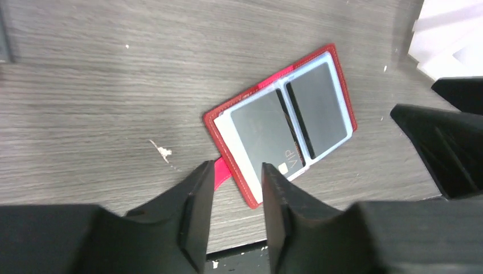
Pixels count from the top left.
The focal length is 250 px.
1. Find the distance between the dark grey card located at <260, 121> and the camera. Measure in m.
about 0.223 m
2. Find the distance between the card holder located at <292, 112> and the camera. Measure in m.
about 0.236 m
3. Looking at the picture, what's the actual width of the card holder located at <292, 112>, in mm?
about 100 mm
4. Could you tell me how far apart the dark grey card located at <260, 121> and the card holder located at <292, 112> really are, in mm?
about 35 mm
